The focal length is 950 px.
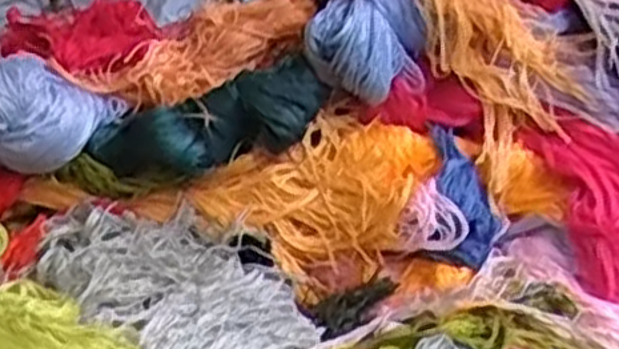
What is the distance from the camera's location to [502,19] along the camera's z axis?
784 millimetres

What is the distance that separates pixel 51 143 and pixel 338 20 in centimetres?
25.2

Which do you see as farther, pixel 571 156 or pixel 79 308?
pixel 571 156

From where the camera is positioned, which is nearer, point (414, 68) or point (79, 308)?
point (79, 308)

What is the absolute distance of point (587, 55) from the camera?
30.73 inches

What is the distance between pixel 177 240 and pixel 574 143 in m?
0.32

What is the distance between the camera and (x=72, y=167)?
79.9 centimetres

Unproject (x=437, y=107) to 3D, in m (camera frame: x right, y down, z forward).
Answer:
(0.107, -0.056, 0.795)

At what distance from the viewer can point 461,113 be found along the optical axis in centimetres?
79.1

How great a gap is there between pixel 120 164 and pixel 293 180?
145mm

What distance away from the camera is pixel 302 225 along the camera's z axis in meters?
0.77

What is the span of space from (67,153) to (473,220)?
1.106 ft

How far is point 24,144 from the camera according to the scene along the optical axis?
0.76 meters

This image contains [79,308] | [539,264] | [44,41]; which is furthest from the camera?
[44,41]

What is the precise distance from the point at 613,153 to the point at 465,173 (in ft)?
0.38

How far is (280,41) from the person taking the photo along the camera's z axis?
0.84 meters

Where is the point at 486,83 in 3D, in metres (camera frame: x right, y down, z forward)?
(0.146, -0.075, 0.788)

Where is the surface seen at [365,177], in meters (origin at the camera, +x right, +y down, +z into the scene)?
(0.045, 0.003, 0.760)

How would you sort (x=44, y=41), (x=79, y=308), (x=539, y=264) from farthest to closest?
(x=44, y=41) > (x=539, y=264) > (x=79, y=308)

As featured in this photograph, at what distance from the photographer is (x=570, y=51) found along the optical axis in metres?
0.79

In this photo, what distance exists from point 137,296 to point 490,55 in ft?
1.15

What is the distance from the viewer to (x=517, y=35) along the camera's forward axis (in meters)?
0.78

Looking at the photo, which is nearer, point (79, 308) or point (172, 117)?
point (79, 308)
